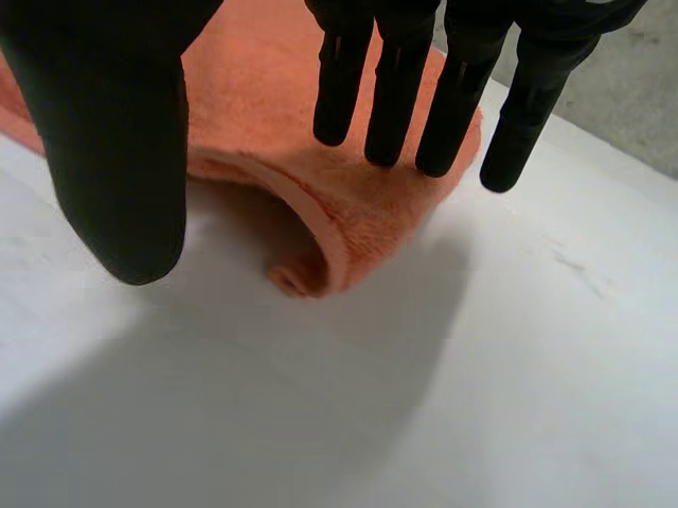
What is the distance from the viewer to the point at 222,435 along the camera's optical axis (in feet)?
0.344

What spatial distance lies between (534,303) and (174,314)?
145mm

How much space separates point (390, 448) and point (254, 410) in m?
0.038

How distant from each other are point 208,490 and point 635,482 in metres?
0.125

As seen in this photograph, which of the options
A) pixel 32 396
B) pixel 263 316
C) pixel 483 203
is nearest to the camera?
pixel 32 396

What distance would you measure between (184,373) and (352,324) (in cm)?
5.3

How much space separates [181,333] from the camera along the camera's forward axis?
12.0cm

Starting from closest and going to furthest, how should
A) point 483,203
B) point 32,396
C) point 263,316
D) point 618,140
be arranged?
point 32,396
point 263,316
point 483,203
point 618,140

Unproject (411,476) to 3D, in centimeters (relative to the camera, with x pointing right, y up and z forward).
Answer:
(2.0, -5.9, 10.9)

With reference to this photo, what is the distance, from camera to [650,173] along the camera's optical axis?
0.487 meters

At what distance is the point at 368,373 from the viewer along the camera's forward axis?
12.7 centimetres

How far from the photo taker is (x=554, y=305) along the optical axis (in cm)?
18.3

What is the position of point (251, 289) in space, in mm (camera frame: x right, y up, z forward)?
(-27, -13, 137)

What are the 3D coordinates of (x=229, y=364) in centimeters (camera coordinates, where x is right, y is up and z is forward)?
(-3.0, -3.2, 11.7)

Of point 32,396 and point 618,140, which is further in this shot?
point 618,140

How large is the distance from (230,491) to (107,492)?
0.026 m

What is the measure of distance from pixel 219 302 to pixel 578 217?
24.0 centimetres

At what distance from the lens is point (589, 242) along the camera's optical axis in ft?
0.802

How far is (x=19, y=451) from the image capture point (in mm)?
92

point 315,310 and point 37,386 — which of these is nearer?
point 37,386

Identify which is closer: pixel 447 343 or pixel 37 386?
pixel 37 386

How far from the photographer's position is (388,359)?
132mm

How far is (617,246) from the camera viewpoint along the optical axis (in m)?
0.256
